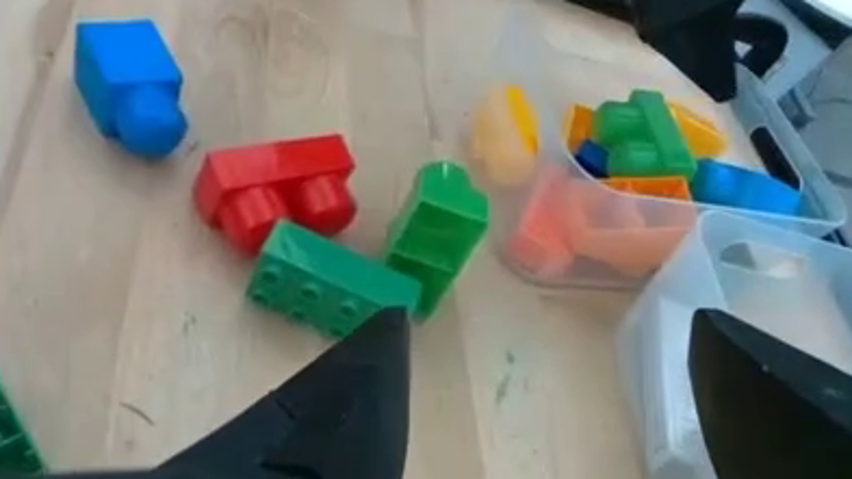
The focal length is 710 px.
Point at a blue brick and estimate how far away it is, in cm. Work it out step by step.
Position in the image: (128, 76)
Endpoints: (81, 94), (180, 82)
Size in the image = sqrt((180 - 81)^2 + (94 - 82)^2) = 100 px
Real size ≈ 4.3 cm
Depth = focal length * real size / size in the image = 710 * 4.3 / 100 = 30.5 cm
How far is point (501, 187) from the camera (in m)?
0.378
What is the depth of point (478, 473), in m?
0.283
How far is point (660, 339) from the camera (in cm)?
33.2
